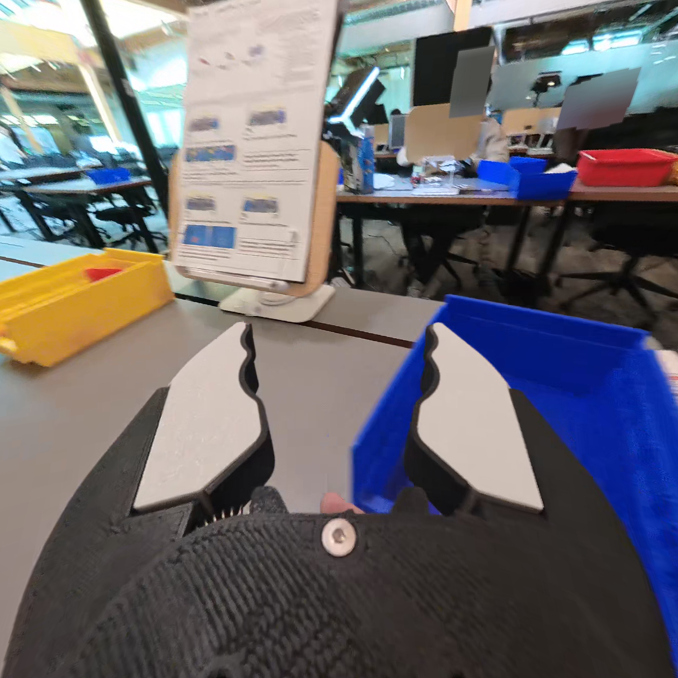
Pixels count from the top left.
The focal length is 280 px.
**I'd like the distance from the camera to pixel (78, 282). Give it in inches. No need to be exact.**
About 26 in from the camera.

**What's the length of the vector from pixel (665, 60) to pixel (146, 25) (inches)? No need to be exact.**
Just about 330 in.

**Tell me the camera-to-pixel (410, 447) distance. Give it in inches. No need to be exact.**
Looks like 3 in.

